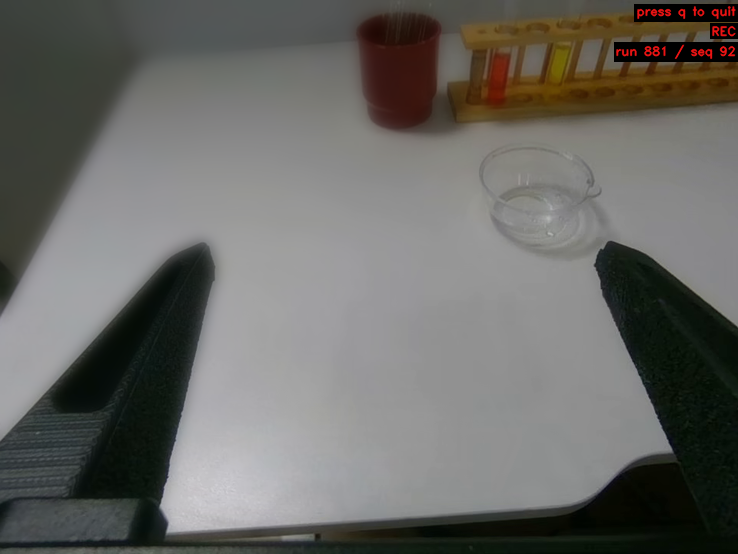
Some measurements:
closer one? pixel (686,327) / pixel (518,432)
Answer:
pixel (686,327)
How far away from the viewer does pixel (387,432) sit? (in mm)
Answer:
297
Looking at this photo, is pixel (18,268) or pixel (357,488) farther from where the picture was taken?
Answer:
pixel (18,268)
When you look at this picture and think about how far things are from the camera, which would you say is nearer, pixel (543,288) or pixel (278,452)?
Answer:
pixel (278,452)
